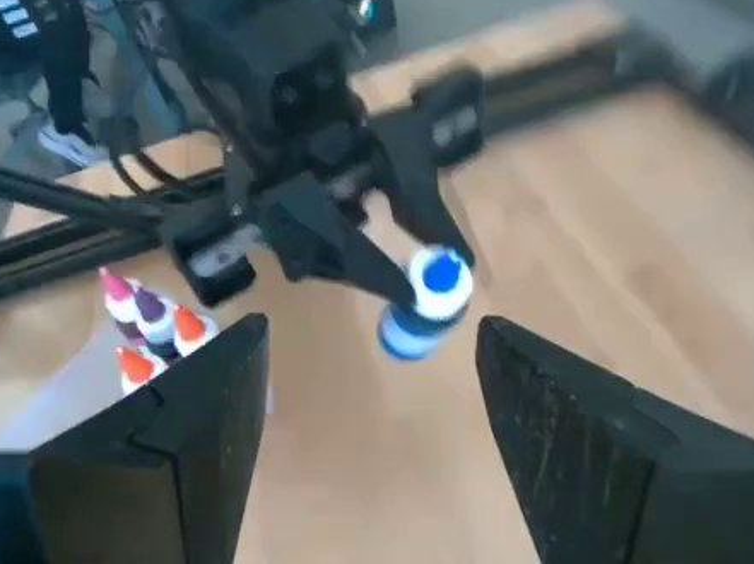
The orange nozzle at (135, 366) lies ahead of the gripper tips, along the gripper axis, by 0.174m.
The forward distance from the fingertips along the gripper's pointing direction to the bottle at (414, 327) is 0.124m.
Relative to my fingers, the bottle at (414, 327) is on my right.
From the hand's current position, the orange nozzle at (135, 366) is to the left.
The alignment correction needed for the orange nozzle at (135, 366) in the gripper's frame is 0.118m left and 0.112m down.
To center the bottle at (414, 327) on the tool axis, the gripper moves 0.028m right and 0.061m down.
